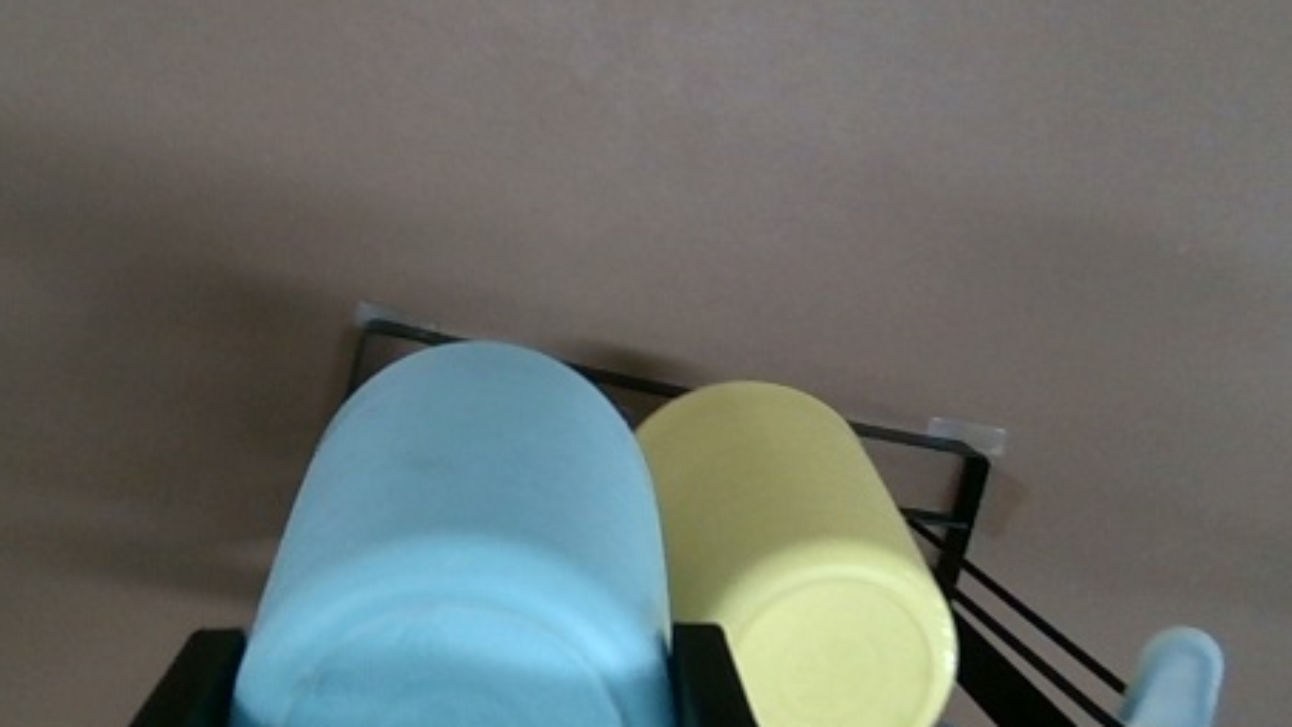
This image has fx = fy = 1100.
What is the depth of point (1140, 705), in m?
0.254
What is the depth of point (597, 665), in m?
0.135
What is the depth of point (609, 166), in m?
0.372
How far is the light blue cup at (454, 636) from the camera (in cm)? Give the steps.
Physical size: about 5.3 cm
Edges: (254, 636), (665, 636)
Size in pixels = 665 - 254 = 411 px
Depth = focal length * physical size / size in pixels = 1100 * 5.3 / 411 = 14.2 cm
